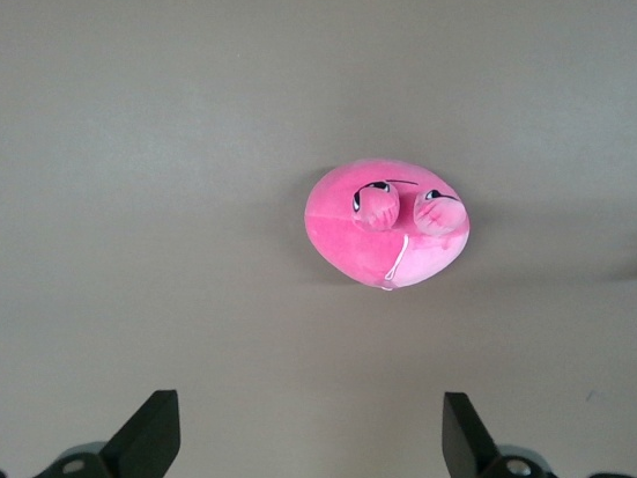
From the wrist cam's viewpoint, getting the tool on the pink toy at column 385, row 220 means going up.
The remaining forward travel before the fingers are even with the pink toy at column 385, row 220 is 25.1 cm.
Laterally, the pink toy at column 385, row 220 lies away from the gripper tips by 5.2 cm to the right.
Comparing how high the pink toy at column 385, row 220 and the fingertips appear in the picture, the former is higher.
